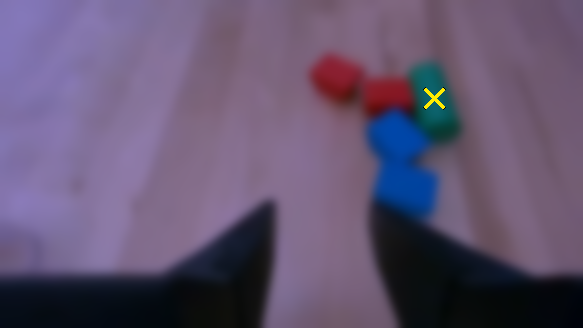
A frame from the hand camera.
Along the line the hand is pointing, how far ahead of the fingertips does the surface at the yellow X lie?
Around 12.7 cm
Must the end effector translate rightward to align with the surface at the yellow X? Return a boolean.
True
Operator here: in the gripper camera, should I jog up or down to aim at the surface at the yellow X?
Up
